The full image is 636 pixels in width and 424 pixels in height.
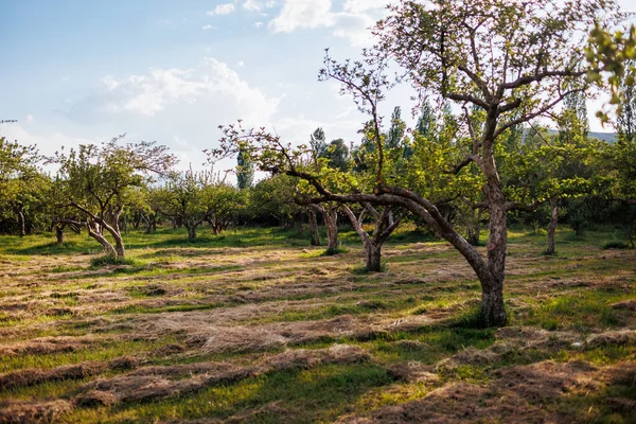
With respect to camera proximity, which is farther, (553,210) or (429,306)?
(553,210)

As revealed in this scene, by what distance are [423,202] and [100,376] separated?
794cm

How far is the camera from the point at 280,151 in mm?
11141

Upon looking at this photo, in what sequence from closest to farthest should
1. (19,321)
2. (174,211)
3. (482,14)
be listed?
(482,14) < (19,321) < (174,211)

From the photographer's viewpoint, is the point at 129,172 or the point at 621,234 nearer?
the point at 129,172

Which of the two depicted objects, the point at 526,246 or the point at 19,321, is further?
the point at 526,246

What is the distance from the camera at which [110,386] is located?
7.31 m

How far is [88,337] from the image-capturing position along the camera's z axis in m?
10.5

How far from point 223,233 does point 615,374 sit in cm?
4958

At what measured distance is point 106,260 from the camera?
83.0 feet

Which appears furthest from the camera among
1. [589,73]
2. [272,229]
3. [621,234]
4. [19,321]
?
[272,229]

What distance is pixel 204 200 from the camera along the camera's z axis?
1831 inches

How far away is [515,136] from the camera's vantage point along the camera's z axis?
57688 millimetres

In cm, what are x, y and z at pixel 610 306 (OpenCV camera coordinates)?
(787, 256, 1151)

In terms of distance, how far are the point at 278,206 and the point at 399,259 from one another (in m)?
25.7

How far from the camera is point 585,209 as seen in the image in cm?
3728

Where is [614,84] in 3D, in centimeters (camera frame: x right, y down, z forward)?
(218, -94, 314)

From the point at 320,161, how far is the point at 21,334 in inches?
421

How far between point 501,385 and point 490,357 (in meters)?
1.29

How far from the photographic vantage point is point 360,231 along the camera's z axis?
23.7 meters

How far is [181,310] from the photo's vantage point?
1376 centimetres

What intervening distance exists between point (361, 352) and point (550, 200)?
925 inches

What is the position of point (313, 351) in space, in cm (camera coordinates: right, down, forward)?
(-10, 282, 866)
